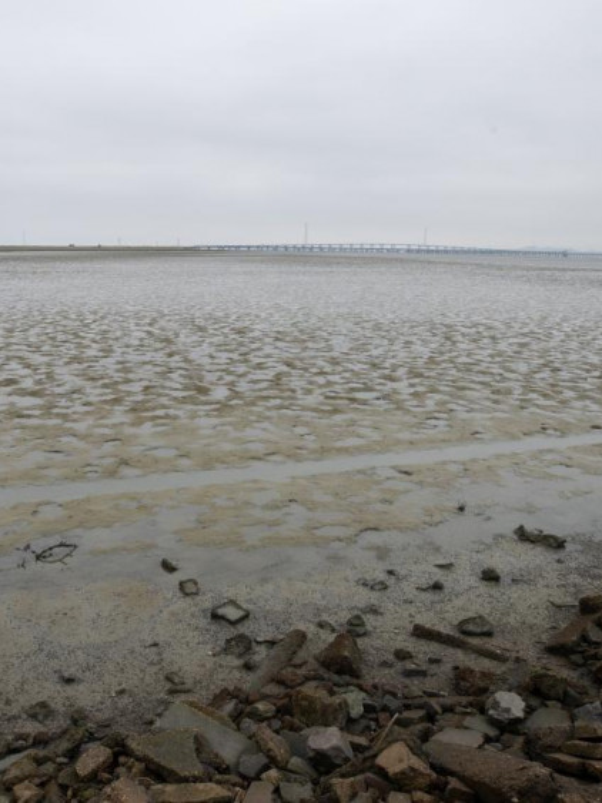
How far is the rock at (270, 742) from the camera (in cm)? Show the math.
Edge pixels: (254, 725), (290, 761)
Actual span ≈ 29.0 cm
Apparent span = √((290 - 254)² + (761 - 725)²) = 51 px
Focal length ≈ 720 px
Distance from the camera = focal length · actual span / apparent span = 720 · 29.0 / 51 = 409.4 cm
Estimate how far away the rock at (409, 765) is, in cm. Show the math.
Edge pixels: (383, 748), (427, 789)
Actual span ≈ 31.2 cm
Apparent span = √((427 - 383)² + (789 - 748)²) = 60 px
Distance from the camera = focal length · actual span / apparent span = 720 · 31.2 / 60 = 374.4 cm
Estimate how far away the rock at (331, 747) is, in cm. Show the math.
Edge pixels: (304, 746), (351, 746)
Actual span ≈ 26.6 cm
Apparent span = 351 - 304 = 47 px
Distance from the camera = focal length · actual span / apparent span = 720 · 26.6 / 47 = 407.5 cm
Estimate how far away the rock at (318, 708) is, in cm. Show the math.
Edge pixels: (289, 705), (346, 705)
Actual span ≈ 34.3 cm
Apparent span = 346 - 289 = 57 px
Distance from the camera = focal length · actual span / apparent span = 720 · 34.3 / 57 = 433.3 cm
